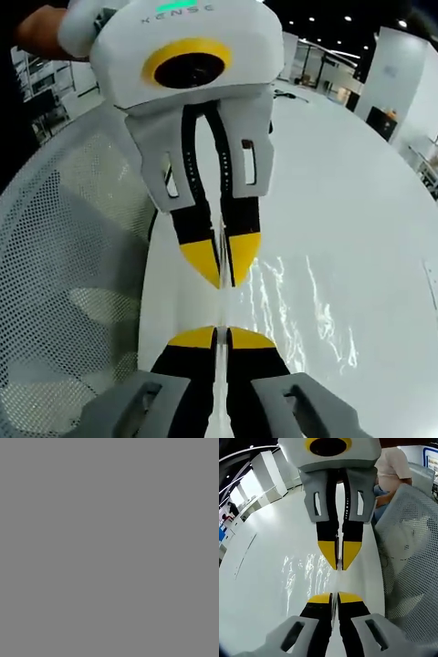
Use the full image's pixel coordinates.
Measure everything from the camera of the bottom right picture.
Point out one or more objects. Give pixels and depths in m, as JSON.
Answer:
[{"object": "white table", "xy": [262, 575], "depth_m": 0.258}]

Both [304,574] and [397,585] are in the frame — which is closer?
[397,585]

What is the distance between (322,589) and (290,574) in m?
0.098

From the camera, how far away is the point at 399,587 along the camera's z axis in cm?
14.4

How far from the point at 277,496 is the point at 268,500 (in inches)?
23.50

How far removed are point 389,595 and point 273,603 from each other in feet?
0.929

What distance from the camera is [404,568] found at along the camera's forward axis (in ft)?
0.481

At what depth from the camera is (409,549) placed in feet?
0.458

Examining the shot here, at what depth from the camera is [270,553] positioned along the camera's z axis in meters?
0.306

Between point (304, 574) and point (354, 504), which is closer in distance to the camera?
point (354, 504)

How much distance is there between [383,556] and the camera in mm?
216

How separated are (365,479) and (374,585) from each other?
184mm

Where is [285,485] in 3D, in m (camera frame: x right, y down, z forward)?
(-2.137, -3.024, 3.701)

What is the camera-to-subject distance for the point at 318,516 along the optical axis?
0.104 metres

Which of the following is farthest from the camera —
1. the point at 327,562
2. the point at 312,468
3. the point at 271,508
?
the point at 271,508

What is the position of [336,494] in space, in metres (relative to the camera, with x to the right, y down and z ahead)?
(0.042, -0.281, 0.460)

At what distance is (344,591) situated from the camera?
180 millimetres

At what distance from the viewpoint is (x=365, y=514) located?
9.4 centimetres
